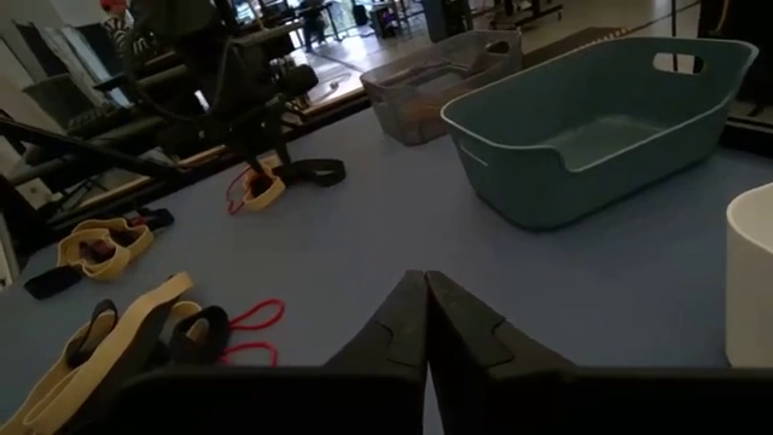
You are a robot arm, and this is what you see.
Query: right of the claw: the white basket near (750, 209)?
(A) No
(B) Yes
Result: (B)
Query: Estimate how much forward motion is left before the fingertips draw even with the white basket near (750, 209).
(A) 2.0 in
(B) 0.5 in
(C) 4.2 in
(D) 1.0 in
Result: (A)
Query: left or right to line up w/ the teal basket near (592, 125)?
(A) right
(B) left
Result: (A)
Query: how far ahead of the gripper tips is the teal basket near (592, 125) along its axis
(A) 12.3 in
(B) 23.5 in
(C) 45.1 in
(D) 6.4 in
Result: (A)
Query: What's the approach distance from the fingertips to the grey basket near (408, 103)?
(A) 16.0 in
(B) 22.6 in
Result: (A)
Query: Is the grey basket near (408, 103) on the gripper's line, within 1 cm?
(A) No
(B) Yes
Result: (A)
